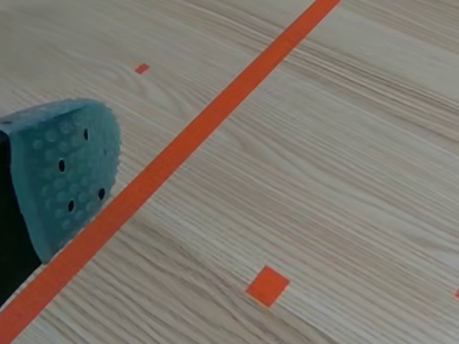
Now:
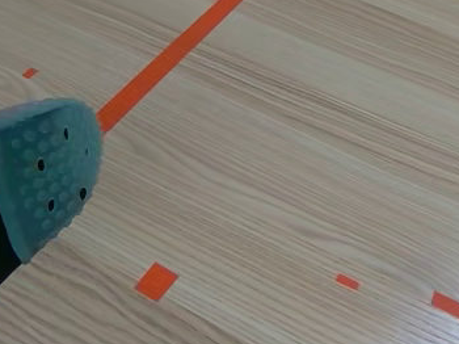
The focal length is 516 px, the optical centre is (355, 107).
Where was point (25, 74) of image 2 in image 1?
[137, 69]
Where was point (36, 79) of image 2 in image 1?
[147, 74]
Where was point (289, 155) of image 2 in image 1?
[400, 158]
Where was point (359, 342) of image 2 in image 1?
out of view
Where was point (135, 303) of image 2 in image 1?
[247, 308]
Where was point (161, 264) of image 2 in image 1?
[272, 268]
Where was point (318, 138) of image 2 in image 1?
[430, 140]
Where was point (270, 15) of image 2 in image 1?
[375, 10]
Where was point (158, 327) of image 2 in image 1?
[270, 334]
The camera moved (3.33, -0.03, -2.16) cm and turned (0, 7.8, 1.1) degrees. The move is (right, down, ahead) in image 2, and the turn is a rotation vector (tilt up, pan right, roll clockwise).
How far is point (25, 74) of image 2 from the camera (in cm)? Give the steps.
Match in image 1: (137, 69)
Lens distortion: too large to triangulate
Depth by eye ≈ 41.1 cm
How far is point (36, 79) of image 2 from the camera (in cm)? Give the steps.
Match in image 1: (147, 74)
Lens distortion: too large to triangulate
Depth by eye ≈ 41.0 cm
